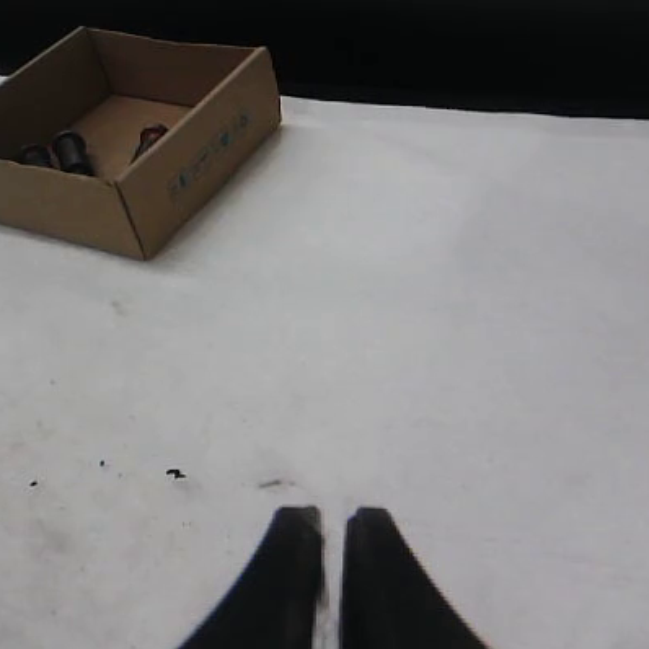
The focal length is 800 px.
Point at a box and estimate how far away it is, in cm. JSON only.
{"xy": [46, 194], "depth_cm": 44.3}
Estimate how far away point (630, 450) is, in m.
0.315
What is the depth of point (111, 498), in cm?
34.0
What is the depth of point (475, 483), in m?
0.316
